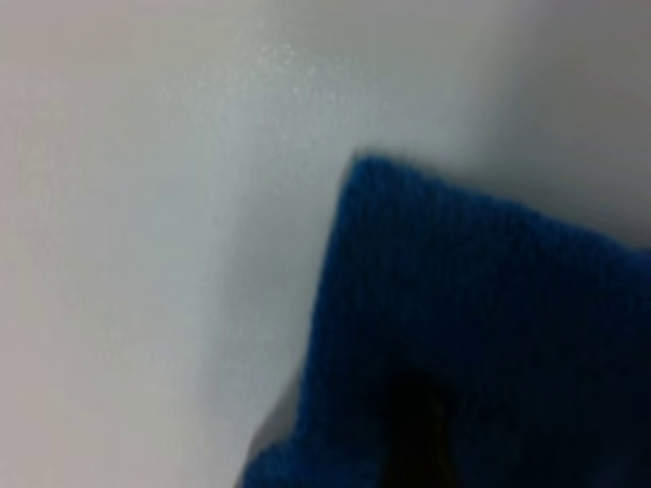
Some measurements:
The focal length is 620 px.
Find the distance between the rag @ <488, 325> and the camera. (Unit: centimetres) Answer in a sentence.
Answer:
From the viewpoint of this photo, the rag @ <488, 325> is 11.7 cm away.
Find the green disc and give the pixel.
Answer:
I can't spot any green disc.
